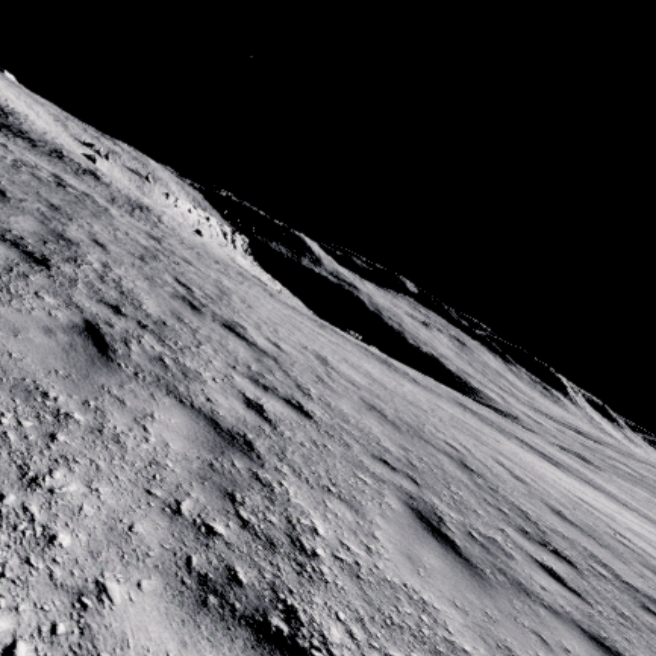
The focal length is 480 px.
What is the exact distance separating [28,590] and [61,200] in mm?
11539

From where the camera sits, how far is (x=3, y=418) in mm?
2921

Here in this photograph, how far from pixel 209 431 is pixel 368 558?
1729 millimetres

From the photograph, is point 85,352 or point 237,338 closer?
point 85,352

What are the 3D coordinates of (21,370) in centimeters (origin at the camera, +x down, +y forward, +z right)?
(33, 354, -238)

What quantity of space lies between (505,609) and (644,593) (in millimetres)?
4647

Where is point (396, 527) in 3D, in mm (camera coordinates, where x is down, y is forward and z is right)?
(1934, 4867, 627)

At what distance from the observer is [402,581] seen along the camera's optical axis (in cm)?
399

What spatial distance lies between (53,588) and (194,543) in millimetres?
943

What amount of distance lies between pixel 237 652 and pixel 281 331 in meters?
9.66

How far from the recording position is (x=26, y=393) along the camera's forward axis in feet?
10.9

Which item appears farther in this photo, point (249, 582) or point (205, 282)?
point (205, 282)

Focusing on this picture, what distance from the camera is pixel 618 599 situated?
22.3 feet

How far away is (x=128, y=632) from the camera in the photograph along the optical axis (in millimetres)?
2129

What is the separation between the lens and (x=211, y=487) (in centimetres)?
360

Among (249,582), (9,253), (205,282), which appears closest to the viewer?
(249,582)

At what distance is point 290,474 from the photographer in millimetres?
4585

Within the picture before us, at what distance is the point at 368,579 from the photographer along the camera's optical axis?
3.72m

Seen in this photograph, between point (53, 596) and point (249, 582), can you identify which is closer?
point (53, 596)

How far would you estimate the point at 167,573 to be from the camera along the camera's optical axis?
259 centimetres

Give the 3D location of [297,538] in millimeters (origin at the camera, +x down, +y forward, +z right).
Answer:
(1562, 3655, -247)

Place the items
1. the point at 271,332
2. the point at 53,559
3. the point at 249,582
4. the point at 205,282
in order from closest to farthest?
1. the point at 53,559
2. the point at 249,582
3. the point at 271,332
4. the point at 205,282

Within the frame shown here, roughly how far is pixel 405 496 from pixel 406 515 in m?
0.55
